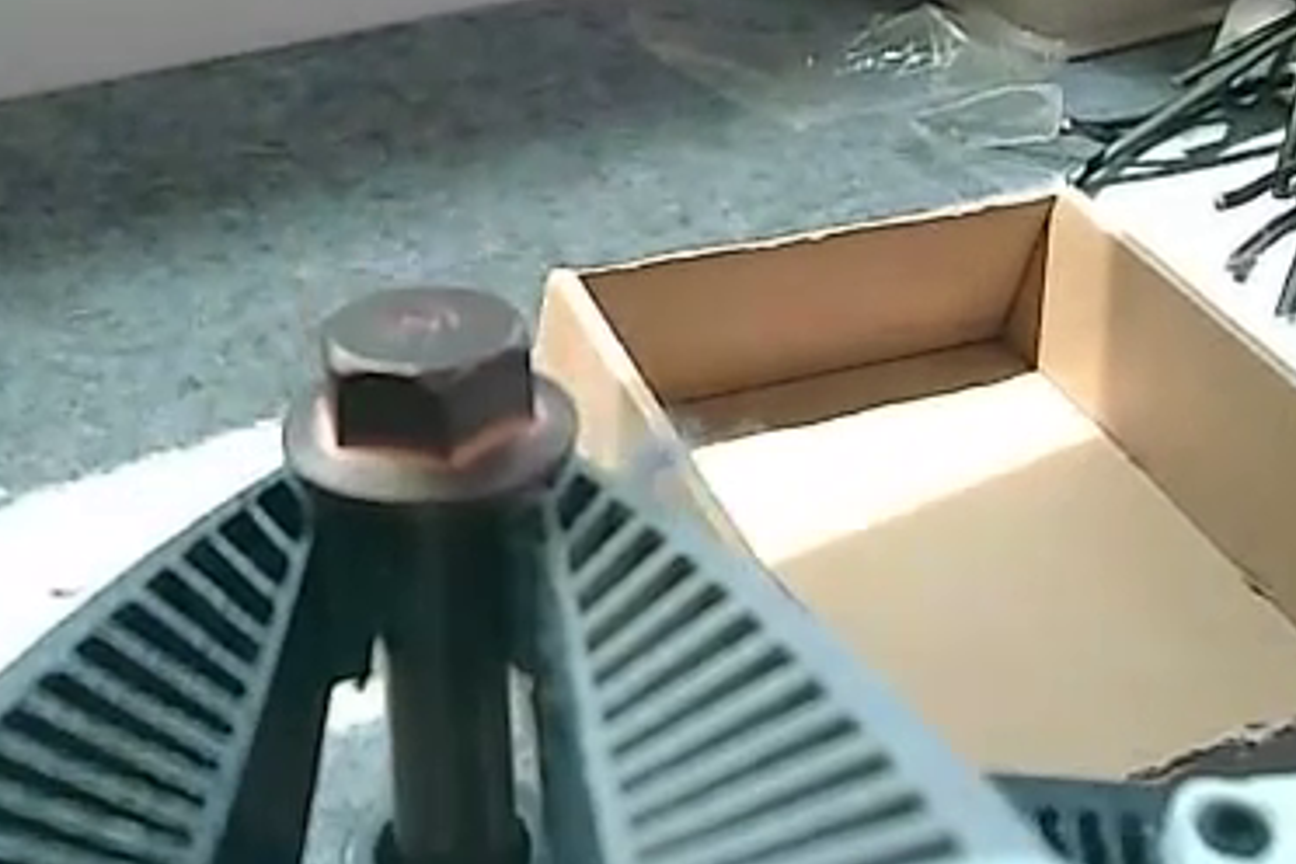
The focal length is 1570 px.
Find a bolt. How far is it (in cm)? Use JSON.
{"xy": [426, 381], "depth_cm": 9.8}
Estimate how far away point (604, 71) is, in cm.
55.5
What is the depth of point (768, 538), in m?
0.37
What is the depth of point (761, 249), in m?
0.39
